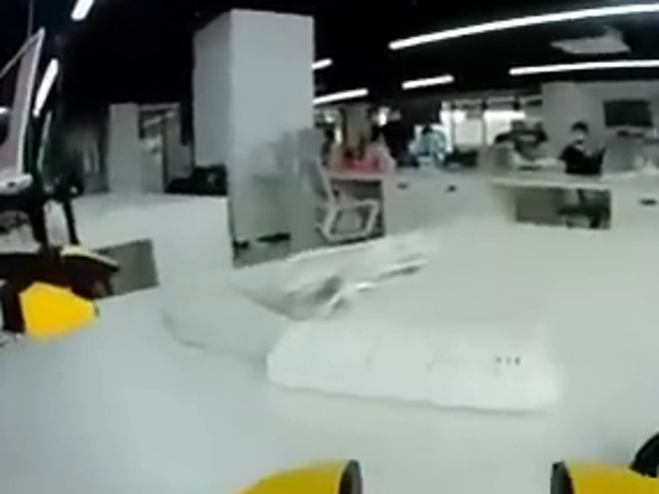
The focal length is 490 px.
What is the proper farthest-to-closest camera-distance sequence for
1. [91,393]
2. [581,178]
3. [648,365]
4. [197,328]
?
[581,178] → [197,328] → [91,393] → [648,365]

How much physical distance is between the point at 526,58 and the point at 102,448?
5.022 m

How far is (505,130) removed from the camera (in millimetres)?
4247

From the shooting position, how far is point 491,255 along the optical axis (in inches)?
31.13

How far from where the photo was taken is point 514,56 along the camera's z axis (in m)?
4.408

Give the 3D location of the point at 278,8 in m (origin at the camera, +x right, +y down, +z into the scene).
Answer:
(-0.658, -2.505, 4.771)

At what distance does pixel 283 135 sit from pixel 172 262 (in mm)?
2823

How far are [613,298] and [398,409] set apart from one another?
33.7 cm

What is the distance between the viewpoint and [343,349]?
36.6cm

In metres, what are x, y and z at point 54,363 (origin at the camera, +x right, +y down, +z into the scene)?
(-0.291, 0.113, 0.439)

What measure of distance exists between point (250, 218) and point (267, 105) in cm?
112.5

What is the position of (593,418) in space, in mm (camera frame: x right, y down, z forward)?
(162, 112, 264)

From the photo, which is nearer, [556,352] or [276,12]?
[556,352]

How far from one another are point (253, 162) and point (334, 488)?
15.452ft

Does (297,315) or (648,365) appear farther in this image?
(297,315)

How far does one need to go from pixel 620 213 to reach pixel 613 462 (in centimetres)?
216.1

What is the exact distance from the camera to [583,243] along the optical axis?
2.705 ft

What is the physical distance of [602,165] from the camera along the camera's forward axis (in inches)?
110.04

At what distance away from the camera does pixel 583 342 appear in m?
0.385

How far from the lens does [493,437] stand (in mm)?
267

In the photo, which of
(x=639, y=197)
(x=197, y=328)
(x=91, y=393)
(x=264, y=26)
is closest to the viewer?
(x=91, y=393)

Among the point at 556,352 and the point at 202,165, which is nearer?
the point at 556,352

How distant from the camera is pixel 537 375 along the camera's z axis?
300 millimetres
